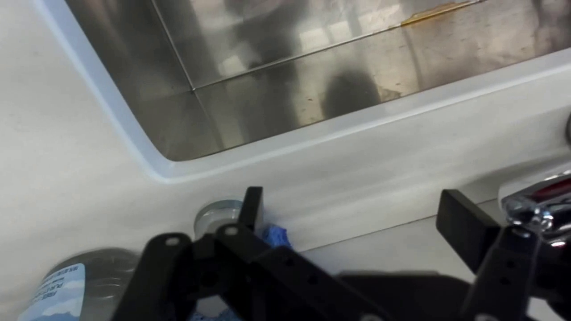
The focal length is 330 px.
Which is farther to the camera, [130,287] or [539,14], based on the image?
[539,14]

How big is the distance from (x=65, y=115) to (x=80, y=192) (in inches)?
1.96

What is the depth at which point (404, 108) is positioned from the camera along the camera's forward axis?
19.3 cm

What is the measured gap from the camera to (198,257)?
0.360 ft

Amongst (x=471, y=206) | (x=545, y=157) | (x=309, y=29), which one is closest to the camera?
(x=471, y=206)

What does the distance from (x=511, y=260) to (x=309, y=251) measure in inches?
6.35

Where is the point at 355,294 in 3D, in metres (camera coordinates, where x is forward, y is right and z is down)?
(0.077, 0.016, 0.031)

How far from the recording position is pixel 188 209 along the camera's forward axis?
20.8 cm

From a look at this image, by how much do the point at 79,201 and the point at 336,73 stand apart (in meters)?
0.25

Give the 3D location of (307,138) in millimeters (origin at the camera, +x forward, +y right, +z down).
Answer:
(195, 12, -14)

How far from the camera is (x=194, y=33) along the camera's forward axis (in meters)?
0.31

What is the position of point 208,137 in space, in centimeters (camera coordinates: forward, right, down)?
(28.8, -7.0, -2.1)

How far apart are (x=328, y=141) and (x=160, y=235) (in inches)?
4.45

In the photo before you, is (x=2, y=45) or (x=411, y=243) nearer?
(x=2, y=45)

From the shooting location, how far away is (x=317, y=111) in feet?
1.13

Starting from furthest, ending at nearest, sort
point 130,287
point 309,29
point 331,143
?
1. point 309,29
2. point 331,143
3. point 130,287

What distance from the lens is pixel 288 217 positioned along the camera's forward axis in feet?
0.73

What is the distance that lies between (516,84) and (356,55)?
165 millimetres

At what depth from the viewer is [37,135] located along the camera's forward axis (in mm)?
171

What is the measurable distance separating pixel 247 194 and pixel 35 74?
116mm

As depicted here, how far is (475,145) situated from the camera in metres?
0.21

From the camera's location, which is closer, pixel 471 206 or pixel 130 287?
pixel 130 287

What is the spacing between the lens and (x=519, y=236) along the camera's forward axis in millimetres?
112
